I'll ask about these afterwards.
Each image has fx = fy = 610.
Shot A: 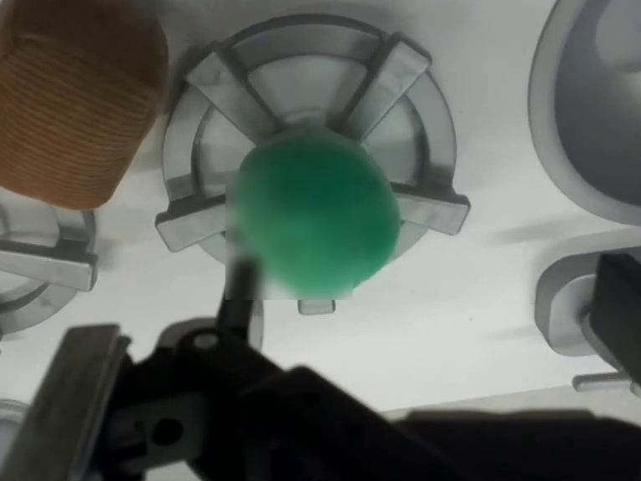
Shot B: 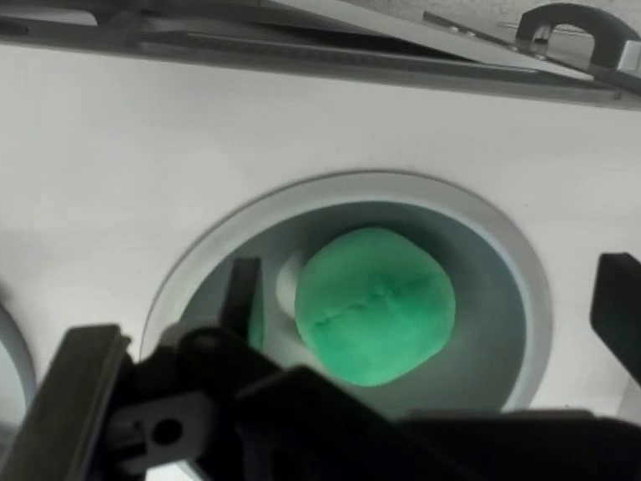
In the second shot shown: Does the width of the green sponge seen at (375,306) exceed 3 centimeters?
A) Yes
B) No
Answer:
A
